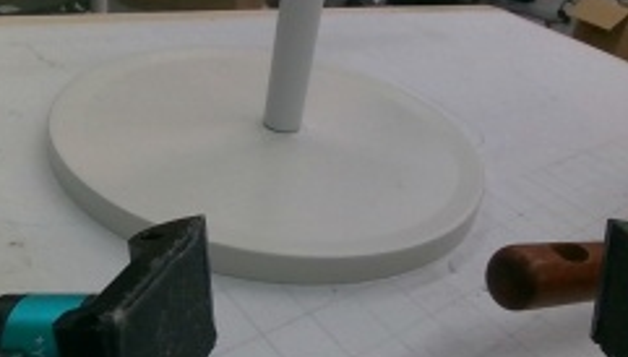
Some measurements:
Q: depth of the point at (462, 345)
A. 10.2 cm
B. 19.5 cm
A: B
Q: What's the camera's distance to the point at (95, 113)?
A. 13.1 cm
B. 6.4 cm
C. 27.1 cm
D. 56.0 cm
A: C
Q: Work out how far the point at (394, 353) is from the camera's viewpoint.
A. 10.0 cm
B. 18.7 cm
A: B
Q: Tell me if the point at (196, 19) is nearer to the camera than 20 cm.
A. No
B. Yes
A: A
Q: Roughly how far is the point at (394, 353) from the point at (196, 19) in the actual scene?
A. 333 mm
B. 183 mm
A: A
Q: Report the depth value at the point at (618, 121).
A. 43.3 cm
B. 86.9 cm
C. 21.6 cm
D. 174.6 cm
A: A
